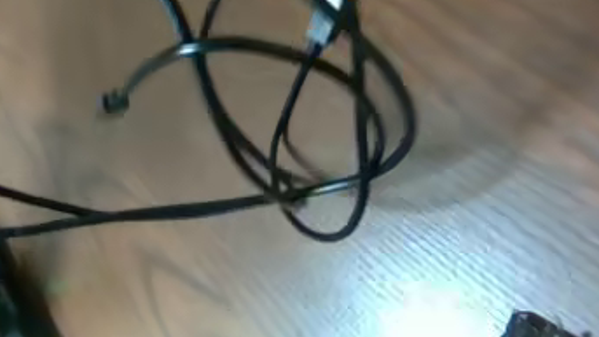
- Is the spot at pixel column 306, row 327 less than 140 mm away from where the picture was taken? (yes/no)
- No
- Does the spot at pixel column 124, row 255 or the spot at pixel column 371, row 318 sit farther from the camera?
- The spot at pixel column 124, row 255
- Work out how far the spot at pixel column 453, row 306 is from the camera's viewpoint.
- 282 mm
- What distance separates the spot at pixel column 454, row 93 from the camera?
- 280 mm
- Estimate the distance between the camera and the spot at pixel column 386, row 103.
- 303 mm
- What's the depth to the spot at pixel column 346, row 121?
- 319 mm
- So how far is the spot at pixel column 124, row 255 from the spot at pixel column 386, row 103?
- 268 mm
